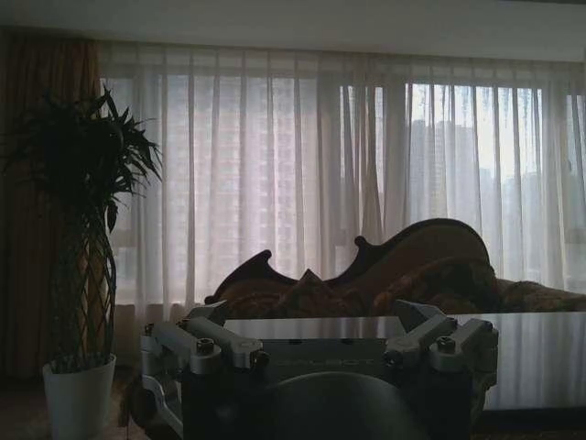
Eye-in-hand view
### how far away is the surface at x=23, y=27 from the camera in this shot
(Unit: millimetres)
about 2214 millimetres

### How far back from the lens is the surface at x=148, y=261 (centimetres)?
about 252.9 centimetres

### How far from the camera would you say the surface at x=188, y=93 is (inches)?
about 101.1 inches

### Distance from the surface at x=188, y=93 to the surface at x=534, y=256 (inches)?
about 114.2 inches

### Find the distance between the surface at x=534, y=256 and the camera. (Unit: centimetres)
about 278.1 centimetres

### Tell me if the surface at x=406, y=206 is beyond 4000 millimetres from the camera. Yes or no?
no

